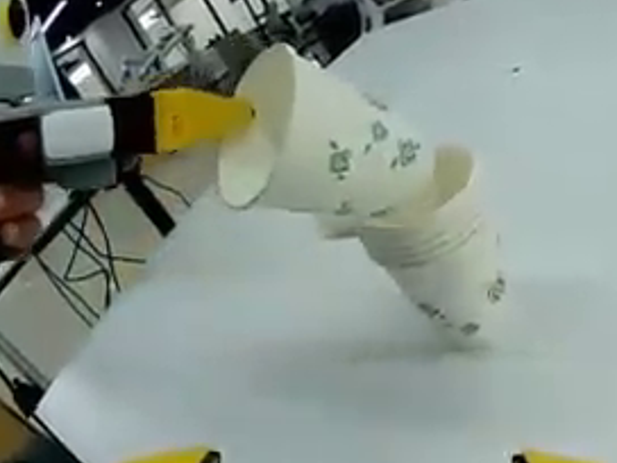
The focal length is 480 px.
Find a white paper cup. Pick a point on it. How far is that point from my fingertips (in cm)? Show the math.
Where the fingertips would meet: at (401, 414), depth ≈ 12.8 cm
White paper cup: at (325, 153), depth ≈ 18.3 cm
Ahead = object depth - fingertip depth = 18.3 - 12.8 = 5.5 cm
Right of the fingertips ≈ -2.5 cm
Down from the fingertips ≈ -8.1 cm
Distance = √(ahead² + right² + down²) = √(5.5² + (-2.5)² + (-8.1)²) = 10.1 cm
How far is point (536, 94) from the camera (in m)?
0.51
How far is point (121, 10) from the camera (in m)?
4.66
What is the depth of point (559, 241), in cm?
31.6
